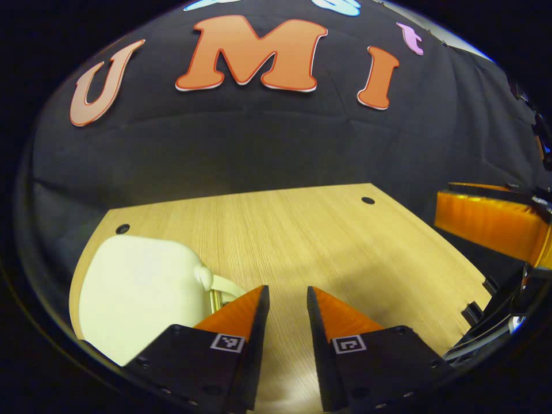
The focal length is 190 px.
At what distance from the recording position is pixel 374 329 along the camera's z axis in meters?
0.065

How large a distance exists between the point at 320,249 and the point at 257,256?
15.3 centimetres

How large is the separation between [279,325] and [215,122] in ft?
1.779

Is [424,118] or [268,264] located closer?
[268,264]

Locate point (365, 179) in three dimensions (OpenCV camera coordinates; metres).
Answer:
(0.384, -0.136, 0.715)

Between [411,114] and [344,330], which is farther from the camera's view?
[411,114]

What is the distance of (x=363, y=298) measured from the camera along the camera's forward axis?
0.290m

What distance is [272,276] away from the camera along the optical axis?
356mm

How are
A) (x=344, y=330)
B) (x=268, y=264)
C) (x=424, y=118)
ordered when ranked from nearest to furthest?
(x=344, y=330)
(x=268, y=264)
(x=424, y=118)

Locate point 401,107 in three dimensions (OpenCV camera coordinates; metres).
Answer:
(0.476, -0.446, 0.489)

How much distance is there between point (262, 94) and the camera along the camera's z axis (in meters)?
0.399

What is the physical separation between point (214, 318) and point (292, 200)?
54.8cm

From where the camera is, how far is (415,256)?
374 millimetres

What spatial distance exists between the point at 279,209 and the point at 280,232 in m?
0.112

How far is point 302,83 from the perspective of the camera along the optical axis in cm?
39.0

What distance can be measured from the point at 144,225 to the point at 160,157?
24.2cm

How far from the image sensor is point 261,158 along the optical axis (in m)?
0.546

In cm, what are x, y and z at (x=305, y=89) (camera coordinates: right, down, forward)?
(7.2, -37.0, 40.7)

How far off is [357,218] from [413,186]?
550 millimetres

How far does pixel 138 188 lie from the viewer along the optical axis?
487mm

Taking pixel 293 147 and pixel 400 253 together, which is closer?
pixel 400 253

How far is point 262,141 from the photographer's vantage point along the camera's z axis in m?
0.504

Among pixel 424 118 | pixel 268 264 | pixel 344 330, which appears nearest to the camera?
pixel 344 330
